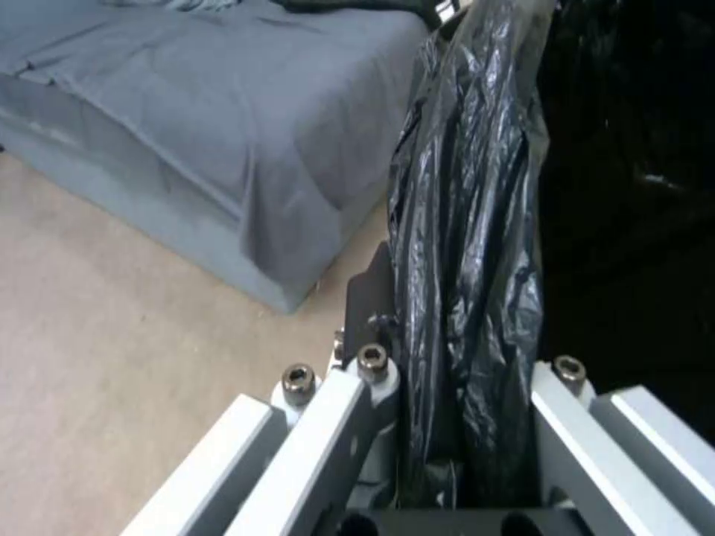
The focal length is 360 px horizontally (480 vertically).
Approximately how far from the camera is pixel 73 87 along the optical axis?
0.689 metres

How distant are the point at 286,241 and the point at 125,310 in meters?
0.430

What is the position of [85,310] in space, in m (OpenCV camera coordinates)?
(-0.575, 0.058, 0.766)

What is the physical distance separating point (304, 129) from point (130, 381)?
454mm

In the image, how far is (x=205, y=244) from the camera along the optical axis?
0.728 meters

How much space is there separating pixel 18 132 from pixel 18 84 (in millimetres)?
360

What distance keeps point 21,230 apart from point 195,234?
2.134 ft

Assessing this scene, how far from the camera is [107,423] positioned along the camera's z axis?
1.944 feet

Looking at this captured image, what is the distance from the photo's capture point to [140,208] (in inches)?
32.75

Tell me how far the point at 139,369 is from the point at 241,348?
0.186 metres

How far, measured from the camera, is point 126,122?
611 millimetres

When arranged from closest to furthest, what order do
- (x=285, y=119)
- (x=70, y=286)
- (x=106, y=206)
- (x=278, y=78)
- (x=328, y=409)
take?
(x=328, y=409)
(x=285, y=119)
(x=278, y=78)
(x=70, y=286)
(x=106, y=206)

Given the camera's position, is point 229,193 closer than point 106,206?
Yes

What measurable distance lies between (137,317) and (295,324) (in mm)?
334

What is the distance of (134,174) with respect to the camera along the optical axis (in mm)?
753

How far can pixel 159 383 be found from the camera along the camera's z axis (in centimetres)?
63.2

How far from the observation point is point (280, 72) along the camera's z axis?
624 millimetres

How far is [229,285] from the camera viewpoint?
76.2 centimetres

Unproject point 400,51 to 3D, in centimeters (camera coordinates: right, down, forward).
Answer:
(8.5, -33.3, 73.2)

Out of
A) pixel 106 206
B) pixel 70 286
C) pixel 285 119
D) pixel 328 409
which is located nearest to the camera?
pixel 328 409

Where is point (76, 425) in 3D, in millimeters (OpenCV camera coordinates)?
(-464, 188, 599)

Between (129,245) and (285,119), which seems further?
(129,245)
